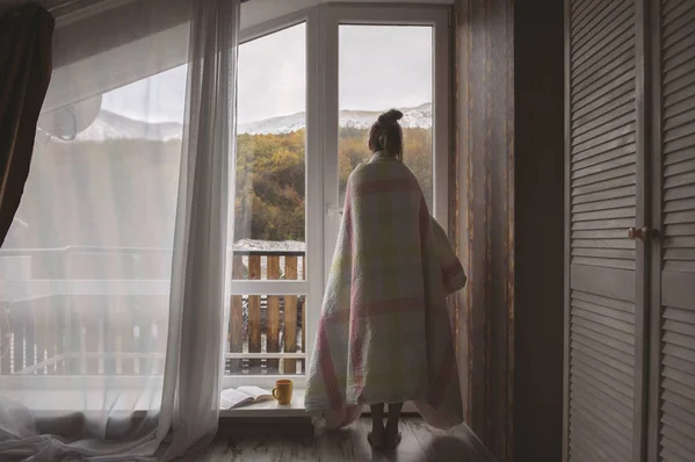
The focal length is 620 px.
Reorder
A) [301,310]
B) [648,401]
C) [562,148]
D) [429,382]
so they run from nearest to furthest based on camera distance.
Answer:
[648,401] → [562,148] → [429,382] → [301,310]

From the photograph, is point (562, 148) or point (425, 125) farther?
point (425, 125)

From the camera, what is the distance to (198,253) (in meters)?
2.60

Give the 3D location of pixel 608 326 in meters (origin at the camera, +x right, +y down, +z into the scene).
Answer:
(0.65, 0.24, 1.55)

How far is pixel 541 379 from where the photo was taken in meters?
2.10

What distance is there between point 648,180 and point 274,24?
2082 millimetres

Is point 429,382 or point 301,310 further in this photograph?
point 301,310

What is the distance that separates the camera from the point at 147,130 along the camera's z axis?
2632mm

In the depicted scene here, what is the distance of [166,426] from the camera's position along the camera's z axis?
2.53m

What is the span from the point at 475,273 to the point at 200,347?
1183 millimetres

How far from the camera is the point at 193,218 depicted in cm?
259

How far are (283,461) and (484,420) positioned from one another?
80cm

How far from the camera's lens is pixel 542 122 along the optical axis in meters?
2.10

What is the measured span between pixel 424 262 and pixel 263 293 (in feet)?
2.77

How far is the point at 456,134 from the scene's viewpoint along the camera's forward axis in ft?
9.65

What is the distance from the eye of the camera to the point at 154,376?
8.58ft

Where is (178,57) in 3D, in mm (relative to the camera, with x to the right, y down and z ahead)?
(-721, -738, 2658)

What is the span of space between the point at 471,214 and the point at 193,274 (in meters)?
1.19

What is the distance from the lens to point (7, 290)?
2.59 meters

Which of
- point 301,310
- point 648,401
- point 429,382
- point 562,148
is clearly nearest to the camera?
point 648,401

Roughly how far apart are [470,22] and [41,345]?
2262mm

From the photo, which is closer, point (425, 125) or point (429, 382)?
point (429, 382)

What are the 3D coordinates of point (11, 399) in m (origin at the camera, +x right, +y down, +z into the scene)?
(-1.38, 0.69, 2.55)
